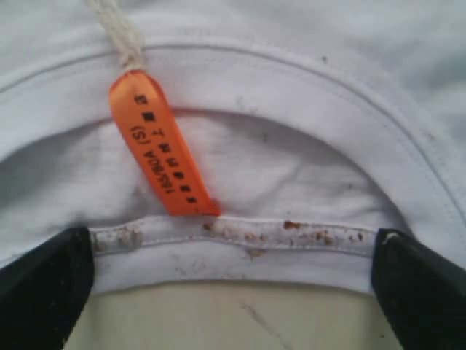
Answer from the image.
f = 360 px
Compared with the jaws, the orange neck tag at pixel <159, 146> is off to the left.
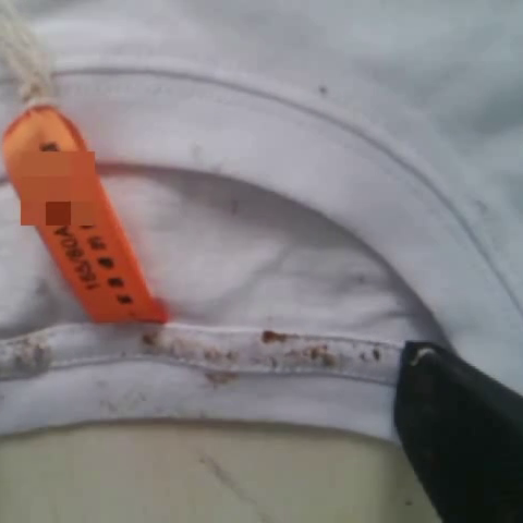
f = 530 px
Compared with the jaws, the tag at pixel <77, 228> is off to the left.
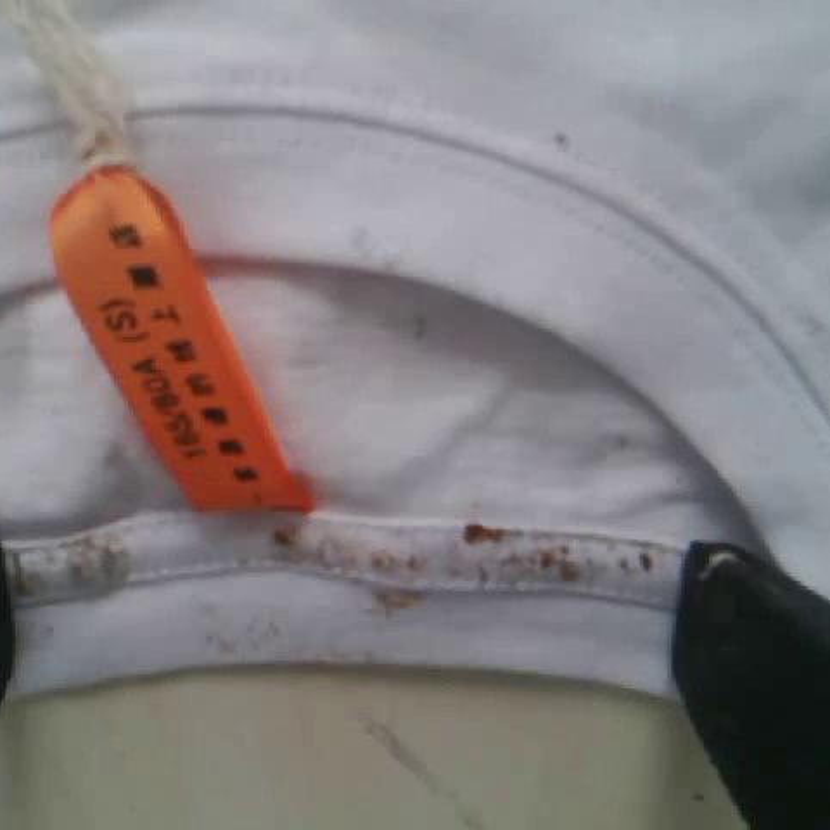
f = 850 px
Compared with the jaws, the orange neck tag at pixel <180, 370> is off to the left.
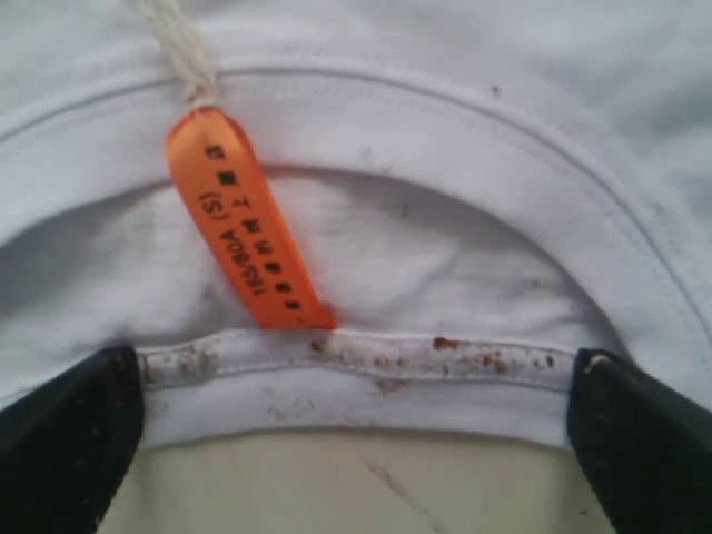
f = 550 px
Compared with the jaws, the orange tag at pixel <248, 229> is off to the left.
